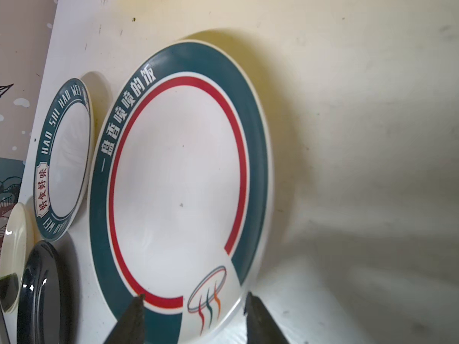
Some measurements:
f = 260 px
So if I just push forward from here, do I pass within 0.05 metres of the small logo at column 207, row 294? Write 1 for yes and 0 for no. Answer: 1
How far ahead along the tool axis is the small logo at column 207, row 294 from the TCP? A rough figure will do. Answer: 3 centimetres
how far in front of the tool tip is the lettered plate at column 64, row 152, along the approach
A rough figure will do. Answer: 24 centimetres
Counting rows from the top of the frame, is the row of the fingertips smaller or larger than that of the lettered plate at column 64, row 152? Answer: larger
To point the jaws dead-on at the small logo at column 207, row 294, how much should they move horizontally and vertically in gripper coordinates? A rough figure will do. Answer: right: 1 centimetre and down: 3 centimetres
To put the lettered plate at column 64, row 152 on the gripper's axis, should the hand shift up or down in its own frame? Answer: down
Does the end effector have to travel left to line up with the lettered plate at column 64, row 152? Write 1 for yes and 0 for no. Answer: 1
